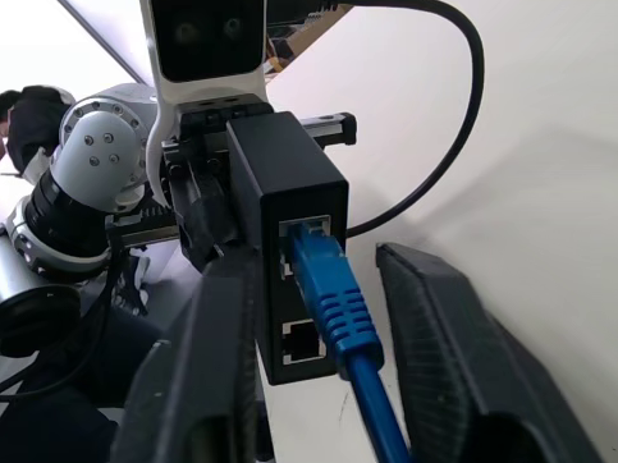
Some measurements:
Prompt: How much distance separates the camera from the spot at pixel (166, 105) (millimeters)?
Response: Approximately 187 mm.

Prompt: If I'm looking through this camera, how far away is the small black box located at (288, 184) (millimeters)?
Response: Its depth is about 121 mm.

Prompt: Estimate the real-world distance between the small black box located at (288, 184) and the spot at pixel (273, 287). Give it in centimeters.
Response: Estimated: 2.9 cm.

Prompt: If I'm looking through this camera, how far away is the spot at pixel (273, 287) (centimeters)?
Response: The depth is 13.3 cm.

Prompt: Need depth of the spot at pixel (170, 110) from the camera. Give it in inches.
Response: 7.4 in from the camera.

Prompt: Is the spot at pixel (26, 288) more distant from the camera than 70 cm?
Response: no

